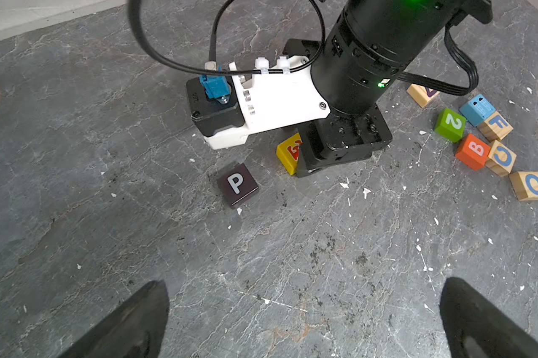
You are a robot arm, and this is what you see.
**How far sideways must you move the gripper to be aligned with the green block at (450,127)?**
7.0 inches right to line up with the green block at (450,127).

**How far sideways must you move the gripper to be aligned with the blue block at (478,107)?**
8.7 inches right to line up with the blue block at (478,107).

**In the direction the gripper is pointing, how far off is the blue block at (478,107)?**
That'd be 10.9 inches.

